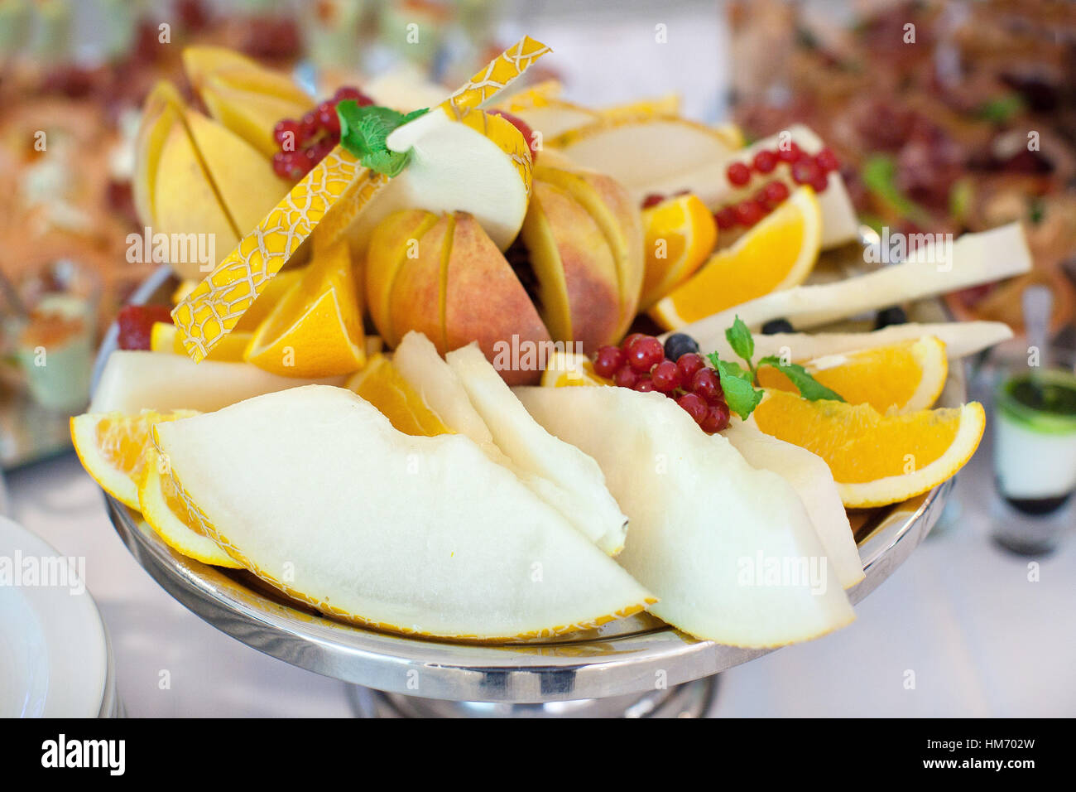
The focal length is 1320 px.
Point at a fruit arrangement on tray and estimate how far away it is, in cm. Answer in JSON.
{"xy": [523, 361], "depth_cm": 50.1}
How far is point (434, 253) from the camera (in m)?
0.49
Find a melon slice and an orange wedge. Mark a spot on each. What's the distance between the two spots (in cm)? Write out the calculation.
Melon slice: at (386, 523), depth ~ 41.6 cm
Orange wedge: at (876, 444), depth ~ 47.5 cm
Difference in the image plane ~ 17.2 cm
Depth difference = 47.5 - 41.6 = 5.9 cm
Distance = sqrt(difference in the image plane**2 + depth difference**2) = sqrt(17.2**2 + 5.9**2) = 18.2 cm
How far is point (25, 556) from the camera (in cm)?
47.2
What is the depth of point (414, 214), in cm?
50.5
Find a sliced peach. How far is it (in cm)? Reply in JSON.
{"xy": [487, 298], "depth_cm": 49.2}
